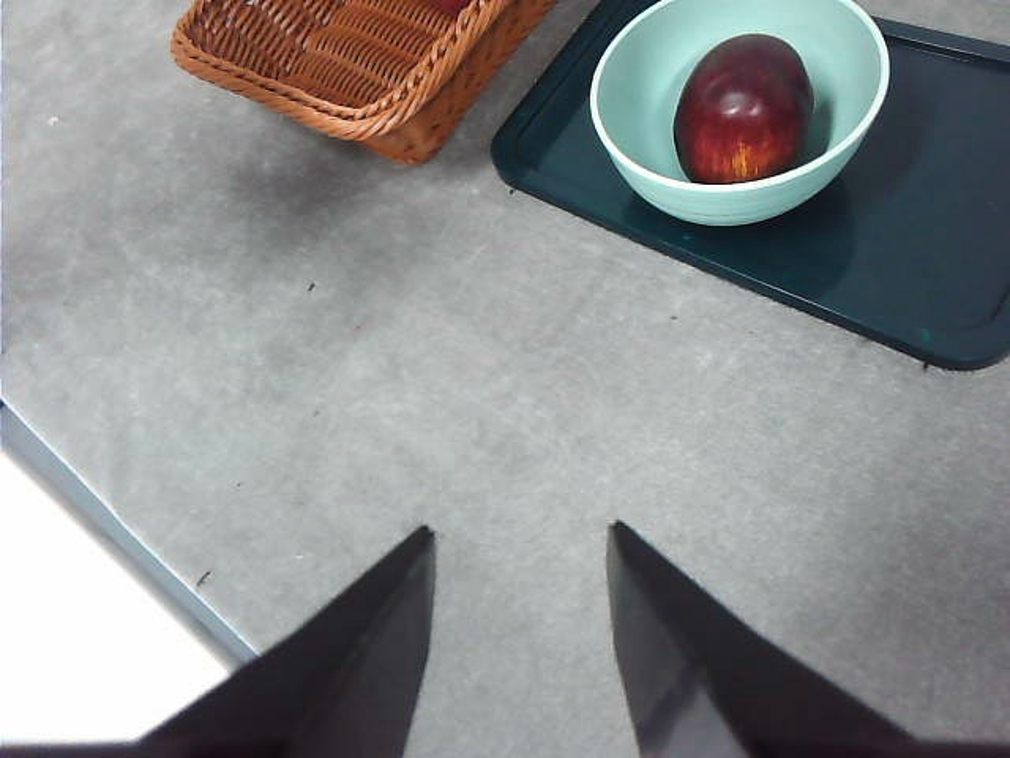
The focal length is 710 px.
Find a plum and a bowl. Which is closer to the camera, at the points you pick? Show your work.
Plum: pixel (745, 109), depth ~ 29.3 cm
Bowl: pixel (632, 86), depth ~ 34.0 cm
Depths: 29.3 < 34.0
Answer: plum
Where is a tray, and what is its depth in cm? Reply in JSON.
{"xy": [917, 239], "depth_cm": 30.8}
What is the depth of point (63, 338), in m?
0.43
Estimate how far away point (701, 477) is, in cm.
29.3
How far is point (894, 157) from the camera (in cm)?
32.9
